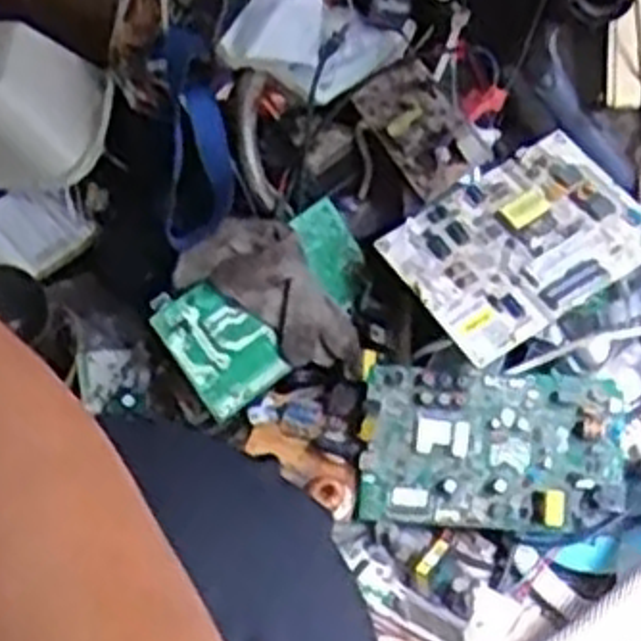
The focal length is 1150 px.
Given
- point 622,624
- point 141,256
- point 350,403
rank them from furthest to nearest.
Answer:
point 141,256
point 350,403
point 622,624

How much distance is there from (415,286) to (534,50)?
261 millimetres

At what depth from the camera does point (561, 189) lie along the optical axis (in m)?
0.959

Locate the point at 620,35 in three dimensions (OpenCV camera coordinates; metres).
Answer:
(0.255, -0.243, 0.956)

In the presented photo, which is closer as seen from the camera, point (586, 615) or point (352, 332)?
point (586, 615)

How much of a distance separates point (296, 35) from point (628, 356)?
39.7cm

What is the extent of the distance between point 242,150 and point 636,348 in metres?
0.375

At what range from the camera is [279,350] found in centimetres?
100.2

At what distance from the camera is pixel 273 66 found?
1.001 m

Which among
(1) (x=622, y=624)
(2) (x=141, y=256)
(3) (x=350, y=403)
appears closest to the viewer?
(1) (x=622, y=624)

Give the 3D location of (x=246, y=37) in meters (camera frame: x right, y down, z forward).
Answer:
(-0.063, -0.243, 0.990)

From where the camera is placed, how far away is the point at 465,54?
103.4cm

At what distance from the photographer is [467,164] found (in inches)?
38.11

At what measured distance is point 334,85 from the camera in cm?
105.0

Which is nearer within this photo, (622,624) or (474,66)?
(622,624)

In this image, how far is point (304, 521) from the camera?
376 mm

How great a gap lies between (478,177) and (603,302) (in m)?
0.152

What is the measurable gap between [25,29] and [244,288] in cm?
28.4

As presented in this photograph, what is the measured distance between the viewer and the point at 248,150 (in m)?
0.981

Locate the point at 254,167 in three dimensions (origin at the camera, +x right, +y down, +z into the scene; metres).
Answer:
(-0.057, -0.131, 0.991)

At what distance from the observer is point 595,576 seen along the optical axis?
0.907m

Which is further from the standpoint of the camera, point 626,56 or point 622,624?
point 626,56

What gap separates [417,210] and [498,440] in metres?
0.208
